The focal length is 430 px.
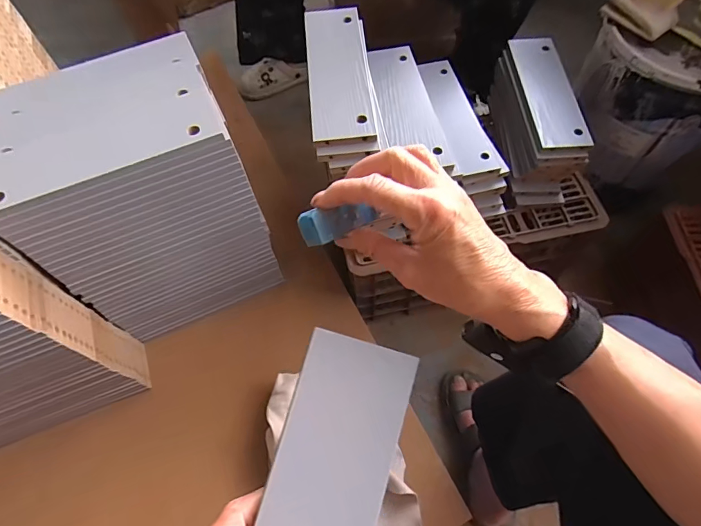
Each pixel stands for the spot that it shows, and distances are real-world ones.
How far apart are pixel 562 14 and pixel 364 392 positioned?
1.747m

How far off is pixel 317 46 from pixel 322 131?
15.3 centimetres

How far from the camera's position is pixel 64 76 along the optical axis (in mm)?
546

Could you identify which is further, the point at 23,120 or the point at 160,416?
the point at 160,416

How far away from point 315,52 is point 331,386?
1.571 ft

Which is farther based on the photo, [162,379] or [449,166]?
[162,379]

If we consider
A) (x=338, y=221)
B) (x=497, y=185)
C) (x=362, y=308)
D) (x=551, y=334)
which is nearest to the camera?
(x=551, y=334)

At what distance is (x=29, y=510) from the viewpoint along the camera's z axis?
626mm

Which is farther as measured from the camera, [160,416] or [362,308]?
[362,308]

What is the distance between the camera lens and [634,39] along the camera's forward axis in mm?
708

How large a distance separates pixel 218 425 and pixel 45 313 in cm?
35.4

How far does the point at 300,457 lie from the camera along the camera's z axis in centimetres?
29.7

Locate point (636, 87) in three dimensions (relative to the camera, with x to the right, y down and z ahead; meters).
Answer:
(0.478, -0.293, 0.711)

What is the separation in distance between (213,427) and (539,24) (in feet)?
5.807

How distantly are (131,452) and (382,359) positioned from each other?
58.6 centimetres

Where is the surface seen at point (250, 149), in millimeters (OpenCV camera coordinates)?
(-234, -265, 998)

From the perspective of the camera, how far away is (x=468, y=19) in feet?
3.031

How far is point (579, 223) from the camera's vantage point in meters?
0.731

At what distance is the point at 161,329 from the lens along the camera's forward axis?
745 millimetres

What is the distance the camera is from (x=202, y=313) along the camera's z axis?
0.760 m

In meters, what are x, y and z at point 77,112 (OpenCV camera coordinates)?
(-0.362, -0.199, 0.566)

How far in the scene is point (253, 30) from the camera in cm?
103.8

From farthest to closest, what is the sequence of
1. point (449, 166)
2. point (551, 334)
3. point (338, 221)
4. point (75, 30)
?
point (75, 30)
point (449, 166)
point (338, 221)
point (551, 334)
